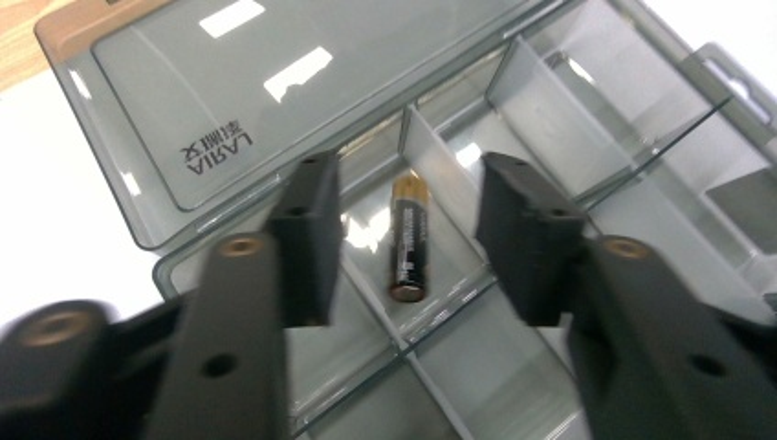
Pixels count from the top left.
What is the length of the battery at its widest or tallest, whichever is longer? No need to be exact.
5 cm.
